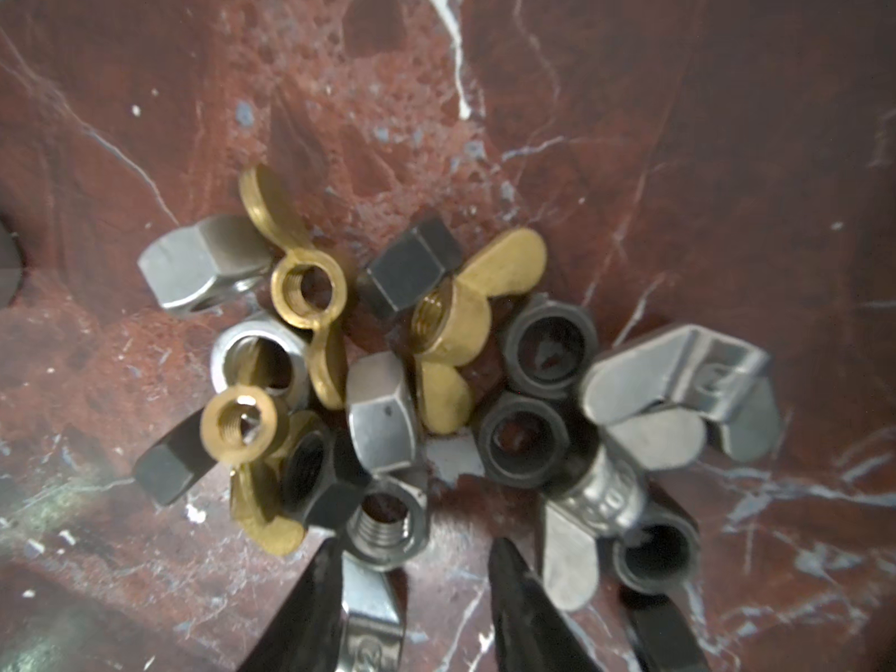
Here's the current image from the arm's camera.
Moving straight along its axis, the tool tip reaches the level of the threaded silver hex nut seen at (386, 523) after 1 cm.
